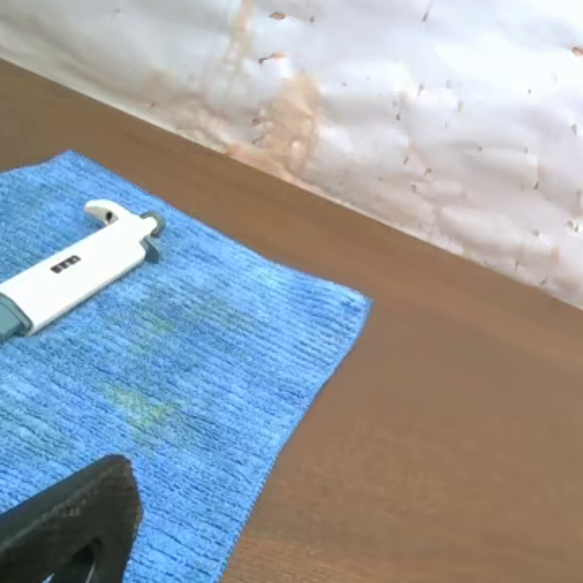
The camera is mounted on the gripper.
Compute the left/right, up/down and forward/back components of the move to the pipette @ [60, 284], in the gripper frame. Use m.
In the end effector's own frame, reaching the pipette @ [60, 284] takes a move of 0.197 m to the left, 0.059 m down and 0.196 m forward.
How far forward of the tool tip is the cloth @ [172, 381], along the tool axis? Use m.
The cloth @ [172, 381] is 0.172 m ahead.
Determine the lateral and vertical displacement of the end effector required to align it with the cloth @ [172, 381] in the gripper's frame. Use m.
To center the cloth @ [172, 381] on the tool axis, the gripper moves 0.127 m to the left and 0.108 m down.
